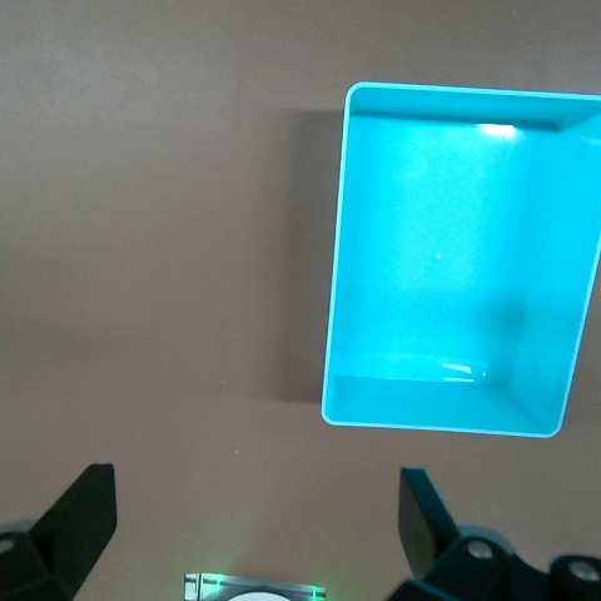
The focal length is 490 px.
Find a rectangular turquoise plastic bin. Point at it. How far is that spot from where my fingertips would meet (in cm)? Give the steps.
Where the fingertips would meet: pixel (261, 478), depth ~ 16.4 cm
Rectangular turquoise plastic bin: pixel (475, 197), depth ~ 52.0 cm
Forward = object depth - fingertip depth = 52.0 - 16.4 = 35.6 cm
Right of the fingertips ~ 20.7 cm
Down from the fingertips ~ -17.3 cm
Straight-line distance = sqrt(forward**2 + right**2 + down**2) = sqrt(35.6**2 + 20.7**2 + (-17.3)**2) = 44.7 cm
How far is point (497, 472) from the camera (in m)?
0.606
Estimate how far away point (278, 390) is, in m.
0.588
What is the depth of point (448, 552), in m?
0.105
